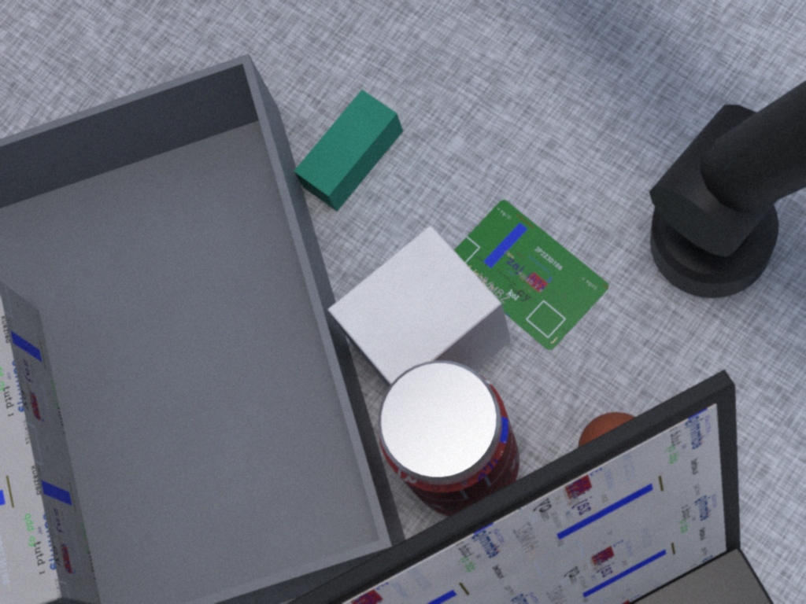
Of the card near [530, 274] and the jar near [447, 435], the shallower in depth is the jar.
From the lens, the block near [349, 150] is about 30.7 inches away.
The box near [422, 311] appears at a camera distance of 27.1 inches.
Measured from the camera, point [555, 455] is 28.9 inches away.
The segment joining the card near [530, 274] and the box near [422, 311] has a length of 4.1 inches.
Relative to the camera, point [40, 452] sits at a depth of 28.5 inches.
Seen from the camera, of point [118, 86] and point [756, 495] the further one is point [118, 86].
Taking depth into account, the jar near [447, 435] and the block near [349, 150] are 9.0 inches apart.
